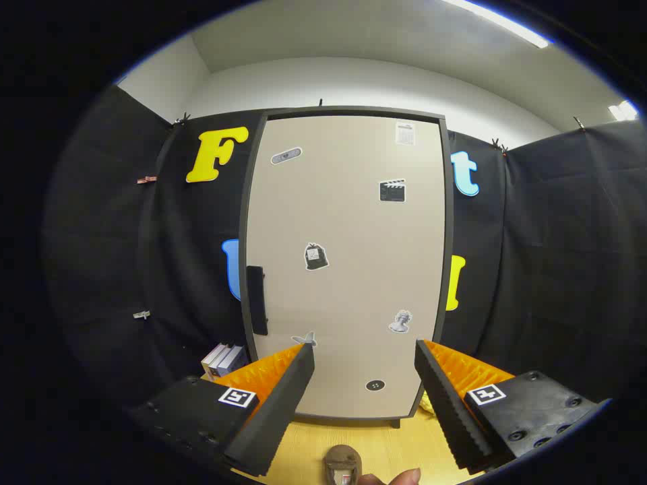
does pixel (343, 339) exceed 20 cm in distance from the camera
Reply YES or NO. YES
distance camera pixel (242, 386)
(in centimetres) 8.3 cm, roughly.
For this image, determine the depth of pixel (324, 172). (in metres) The camera is 0.355 m from pixel (324, 172).
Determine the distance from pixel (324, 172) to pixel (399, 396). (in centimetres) approx 53.2 cm
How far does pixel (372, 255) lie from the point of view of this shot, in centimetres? It's roughly 34.6 cm from the lens.
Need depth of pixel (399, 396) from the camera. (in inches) I'd estimate 13.3 in.
